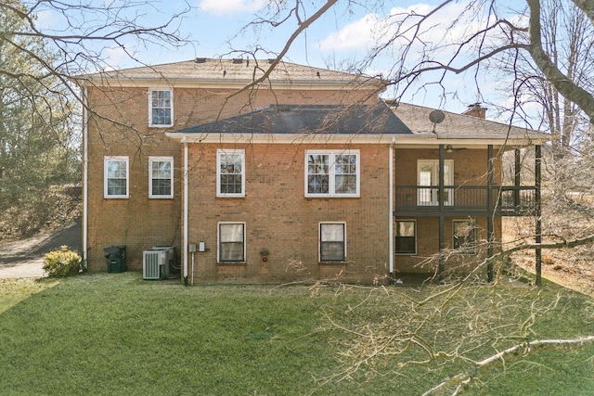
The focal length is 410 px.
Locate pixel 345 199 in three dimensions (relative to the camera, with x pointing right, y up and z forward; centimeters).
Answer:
(155, -6, 1296)

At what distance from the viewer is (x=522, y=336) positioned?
14.1 feet

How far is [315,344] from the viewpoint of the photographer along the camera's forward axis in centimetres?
823

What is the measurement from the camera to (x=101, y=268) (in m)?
15.0

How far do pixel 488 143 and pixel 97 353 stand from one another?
11782mm

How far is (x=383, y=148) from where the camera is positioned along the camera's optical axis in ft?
42.1

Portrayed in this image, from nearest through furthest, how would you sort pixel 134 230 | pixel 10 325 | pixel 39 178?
pixel 10 325 → pixel 134 230 → pixel 39 178

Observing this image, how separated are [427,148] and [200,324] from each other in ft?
33.4

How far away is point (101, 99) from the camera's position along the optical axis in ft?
47.6

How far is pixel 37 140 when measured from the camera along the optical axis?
8.27 meters

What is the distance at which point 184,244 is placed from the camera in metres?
12.7

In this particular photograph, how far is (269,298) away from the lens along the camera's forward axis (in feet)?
35.9

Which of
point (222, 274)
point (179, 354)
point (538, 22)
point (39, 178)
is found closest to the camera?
point (538, 22)

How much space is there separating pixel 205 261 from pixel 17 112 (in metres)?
9.18

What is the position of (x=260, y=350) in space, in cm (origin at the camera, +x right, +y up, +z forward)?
(-72, -297, 794)

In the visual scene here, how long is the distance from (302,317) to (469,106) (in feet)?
20.6

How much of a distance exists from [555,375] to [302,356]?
14.9 ft

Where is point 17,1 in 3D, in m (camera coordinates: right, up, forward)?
(-3.44, 2.42, 5.00)

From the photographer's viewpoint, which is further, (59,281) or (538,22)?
(59,281)

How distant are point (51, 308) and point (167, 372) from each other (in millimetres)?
4833

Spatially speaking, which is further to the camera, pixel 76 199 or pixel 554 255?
pixel 76 199

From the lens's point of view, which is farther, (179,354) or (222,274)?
(222,274)

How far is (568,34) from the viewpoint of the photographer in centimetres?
554
